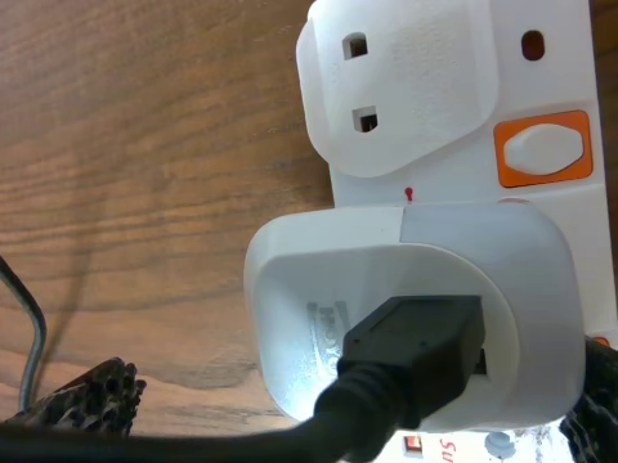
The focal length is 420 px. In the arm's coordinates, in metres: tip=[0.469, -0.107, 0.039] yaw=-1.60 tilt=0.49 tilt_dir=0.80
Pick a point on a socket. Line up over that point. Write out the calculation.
Socket: at (556, 95)
Spot straight below the gripper: (324, 382)
Gap right in the picture ≈ 0.046 m
Gap up in the picture ≈ 0.065 m
Picture right, in the arm's axes = (cos(yaw), sin(yaw)) = (cos(-1.60), sin(-1.60)) = (-0.029, -1.000)
Picture up, in the arm's axes = (-sin(yaw), cos(yaw)) = (1.000, -0.029)
Move = gap right · picture right + gap up · picture up = 0.046 · (-0.029, -1.000) + 0.065 · (1.000, -0.029) = (0.064, -0.048) m
Goal = tip + move = (0.469, -0.107) + (0.064, -0.048) = (0.533, -0.155) m
Length of the move = √(0.064² + (-0.048)²) = 0.080 m
Lined up before moving (within 0.02 m)? 0.080 ≥ 0.02, so no
